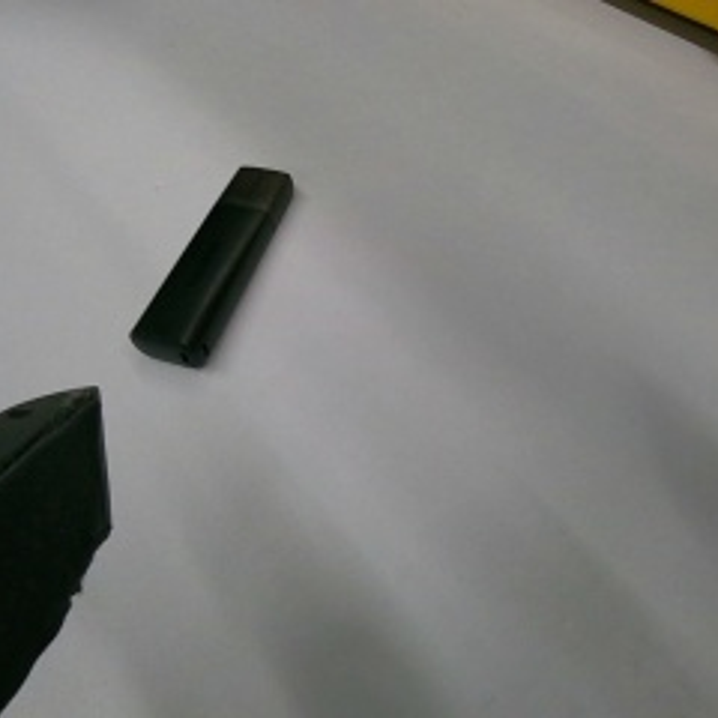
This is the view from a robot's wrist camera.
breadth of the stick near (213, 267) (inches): 0.7
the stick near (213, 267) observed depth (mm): 160
